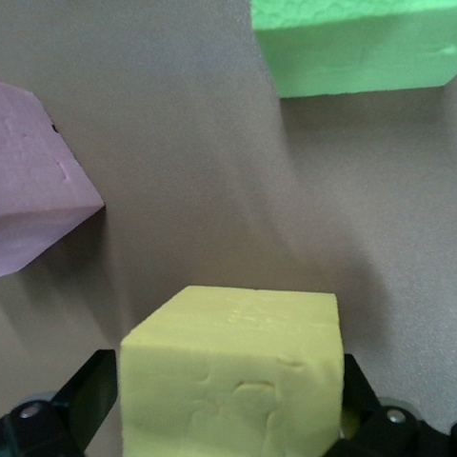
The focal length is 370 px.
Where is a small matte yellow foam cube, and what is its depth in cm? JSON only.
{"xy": [231, 371], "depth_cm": 9.8}
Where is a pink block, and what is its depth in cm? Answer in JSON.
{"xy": [15, 189], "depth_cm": 12.2}
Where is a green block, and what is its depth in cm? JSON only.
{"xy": [323, 47], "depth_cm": 9.5}
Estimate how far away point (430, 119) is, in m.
0.135
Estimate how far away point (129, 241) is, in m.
0.163
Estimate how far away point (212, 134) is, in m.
0.150
